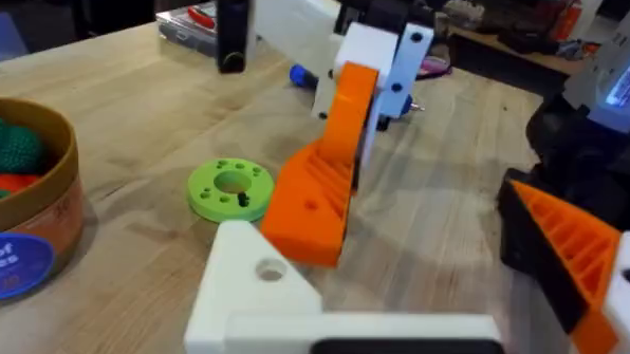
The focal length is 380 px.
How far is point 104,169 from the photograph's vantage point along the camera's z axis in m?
0.409

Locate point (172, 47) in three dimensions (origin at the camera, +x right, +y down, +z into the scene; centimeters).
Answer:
(-25.2, -23.1, 68.8)

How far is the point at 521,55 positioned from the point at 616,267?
2024 mm

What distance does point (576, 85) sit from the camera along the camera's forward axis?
1.258 feet

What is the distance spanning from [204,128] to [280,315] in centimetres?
44.7

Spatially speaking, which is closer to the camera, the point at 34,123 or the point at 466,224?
the point at 34,123

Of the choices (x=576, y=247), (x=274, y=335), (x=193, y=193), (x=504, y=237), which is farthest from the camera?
(x=504, y=237)

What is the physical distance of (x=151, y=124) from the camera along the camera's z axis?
19.33 inches

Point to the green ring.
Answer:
[230, 187]

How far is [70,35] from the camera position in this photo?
101.27 inches

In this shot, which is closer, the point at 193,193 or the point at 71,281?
the point at 71,281

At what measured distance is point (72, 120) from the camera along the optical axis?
0.466m

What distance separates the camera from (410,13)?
256 millimetres

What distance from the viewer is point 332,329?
0.082m

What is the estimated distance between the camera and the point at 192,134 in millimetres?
489

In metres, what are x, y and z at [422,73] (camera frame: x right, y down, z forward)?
(0.230, -0.221, 0.820)

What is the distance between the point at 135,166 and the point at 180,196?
0.068 metres

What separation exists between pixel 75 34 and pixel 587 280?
3104 millimetres
